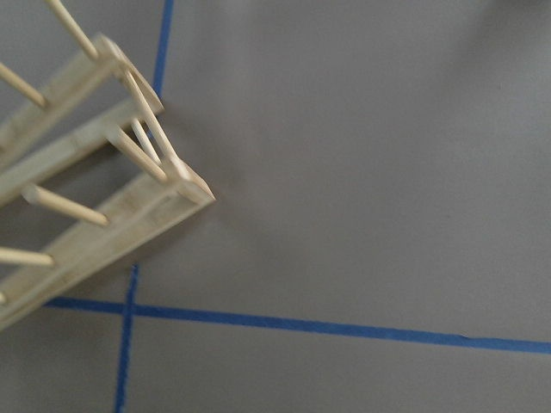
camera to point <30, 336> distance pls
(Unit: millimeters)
342 mm
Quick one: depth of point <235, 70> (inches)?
14.8 in
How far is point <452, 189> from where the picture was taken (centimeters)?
34.9 cm
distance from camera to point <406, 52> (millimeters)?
372 mm
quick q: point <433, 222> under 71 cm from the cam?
yes
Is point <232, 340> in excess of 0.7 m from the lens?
no
